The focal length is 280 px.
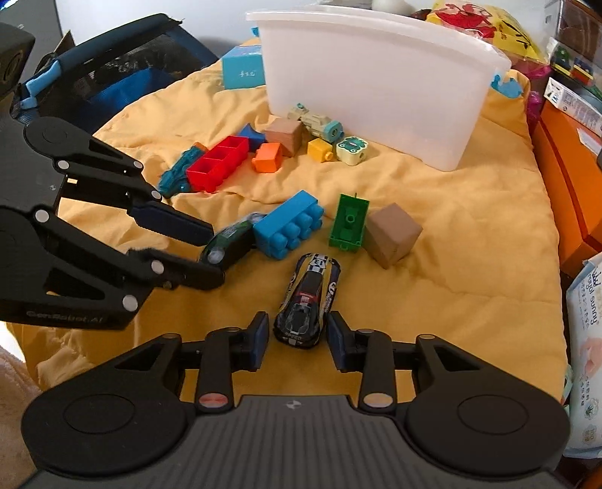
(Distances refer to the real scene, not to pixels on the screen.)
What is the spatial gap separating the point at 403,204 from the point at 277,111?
199 mm

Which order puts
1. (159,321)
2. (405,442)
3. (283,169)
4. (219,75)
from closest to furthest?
1. (405,442)
2. (159,321)
3. (283,169)
4. (219,75)

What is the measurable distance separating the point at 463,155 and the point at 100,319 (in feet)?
1.161

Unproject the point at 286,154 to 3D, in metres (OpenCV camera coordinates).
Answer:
(-0.012, -0.098, 0.270)

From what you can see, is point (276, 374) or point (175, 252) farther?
point (175, 252)

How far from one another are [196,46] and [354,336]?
3.018 feet

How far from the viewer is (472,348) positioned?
0.146 m

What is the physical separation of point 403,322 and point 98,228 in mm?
266

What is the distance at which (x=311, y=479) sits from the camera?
1.32 inches

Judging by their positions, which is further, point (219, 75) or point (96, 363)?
point (219, 75)

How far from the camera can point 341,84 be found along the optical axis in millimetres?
245

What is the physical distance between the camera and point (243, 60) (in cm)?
35.4

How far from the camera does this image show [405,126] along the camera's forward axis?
24.5 cm

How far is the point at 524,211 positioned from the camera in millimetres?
213

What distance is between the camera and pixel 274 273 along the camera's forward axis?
0.616 feet

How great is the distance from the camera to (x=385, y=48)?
0.191 meters

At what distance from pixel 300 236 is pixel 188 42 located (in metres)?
0.827

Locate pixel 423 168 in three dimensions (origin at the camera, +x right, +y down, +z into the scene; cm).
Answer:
(12.6, -8.4, 25.5)

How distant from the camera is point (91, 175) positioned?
4.59 inches

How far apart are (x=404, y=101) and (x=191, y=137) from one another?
0.238 m

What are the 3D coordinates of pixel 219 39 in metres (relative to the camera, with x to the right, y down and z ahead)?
(-0.306, -0.828, 0.828)

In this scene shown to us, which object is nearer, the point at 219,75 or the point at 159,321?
the point at 159,321

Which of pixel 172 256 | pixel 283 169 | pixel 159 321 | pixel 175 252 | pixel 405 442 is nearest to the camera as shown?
pixel 405 442
